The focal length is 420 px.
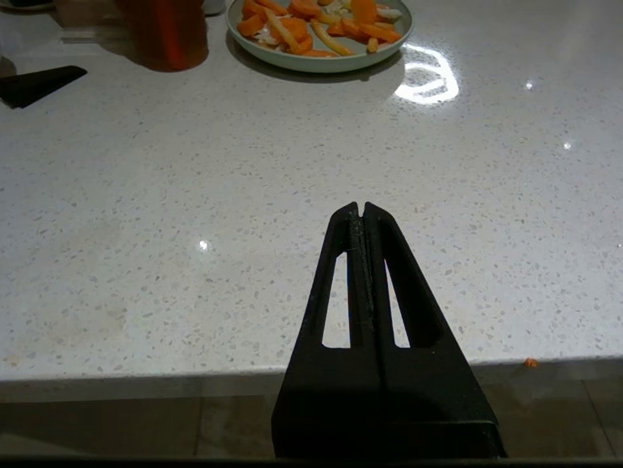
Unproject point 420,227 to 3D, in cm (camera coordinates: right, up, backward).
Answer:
(7.3, 0.4, -28.4)

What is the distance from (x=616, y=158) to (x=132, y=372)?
382 millimetres

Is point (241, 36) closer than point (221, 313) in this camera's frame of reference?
No

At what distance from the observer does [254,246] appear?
274 mm

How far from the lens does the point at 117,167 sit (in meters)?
0.324

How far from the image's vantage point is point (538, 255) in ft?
0.882

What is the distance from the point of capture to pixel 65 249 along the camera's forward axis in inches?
10.76

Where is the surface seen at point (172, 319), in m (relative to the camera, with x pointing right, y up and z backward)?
(-0.078, -0.048, -0.239)

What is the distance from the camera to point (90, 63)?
0.419m

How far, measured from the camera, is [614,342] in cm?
22.8

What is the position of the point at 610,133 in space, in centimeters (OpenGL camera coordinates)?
(25.9, 8.7, -35.9)

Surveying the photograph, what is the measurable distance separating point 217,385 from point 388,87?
0.304 metres

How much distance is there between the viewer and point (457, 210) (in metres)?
0.294

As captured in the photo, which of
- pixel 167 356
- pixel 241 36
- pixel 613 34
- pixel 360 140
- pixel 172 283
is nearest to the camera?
pixel 167 356

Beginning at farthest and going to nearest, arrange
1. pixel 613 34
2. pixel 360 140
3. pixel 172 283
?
pixel 613 34 → pixel 360 140 → pixel 172 283

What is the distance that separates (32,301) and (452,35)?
47.6 centimetres

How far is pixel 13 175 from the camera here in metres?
0.318

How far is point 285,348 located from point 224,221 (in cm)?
10.2

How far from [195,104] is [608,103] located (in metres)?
0.382

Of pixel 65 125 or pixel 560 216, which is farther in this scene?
pixel 65 125

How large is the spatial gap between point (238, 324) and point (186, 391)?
4.4cm

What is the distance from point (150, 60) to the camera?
0.400 meters

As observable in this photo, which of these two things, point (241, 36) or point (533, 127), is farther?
point (241, 36)
